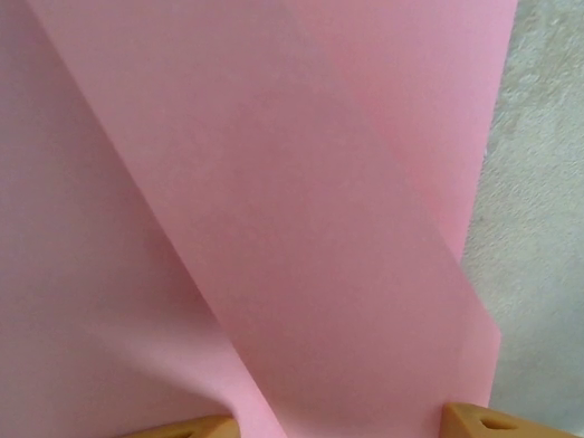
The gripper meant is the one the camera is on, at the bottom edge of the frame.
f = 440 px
Which way and how far, horizontally and vertically, to line the fingers up with the pink-red paper located at (304,175)? Report lengths in centimeters.
Answer: left 0, up 5
